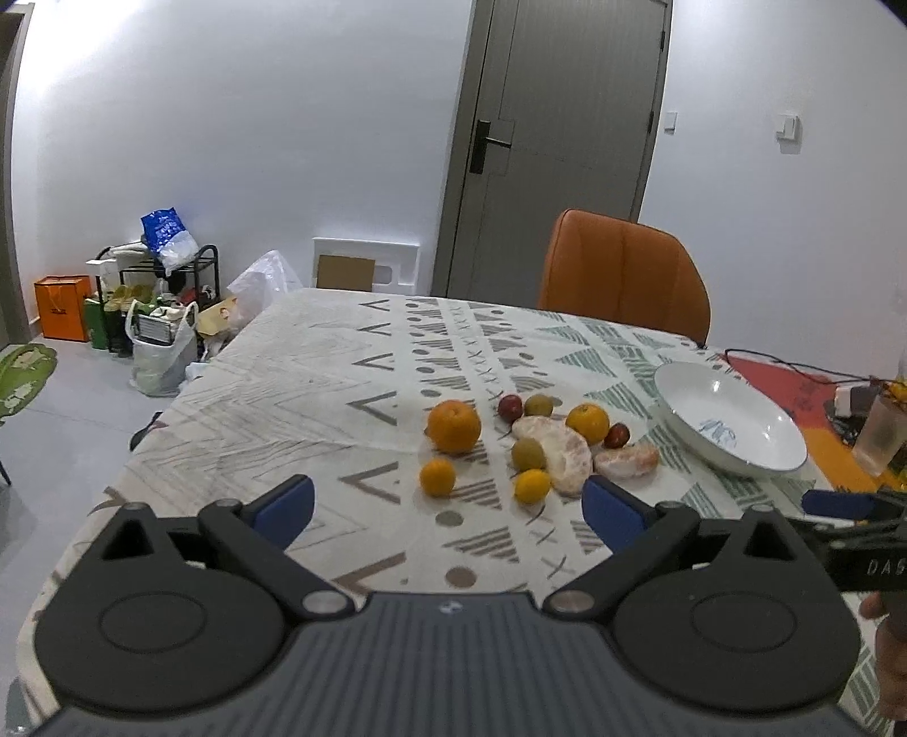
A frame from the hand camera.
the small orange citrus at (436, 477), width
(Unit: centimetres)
2.5 cm
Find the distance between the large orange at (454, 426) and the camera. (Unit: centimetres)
31.5 cm
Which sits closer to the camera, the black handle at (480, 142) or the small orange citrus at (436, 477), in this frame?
the small orange citrus
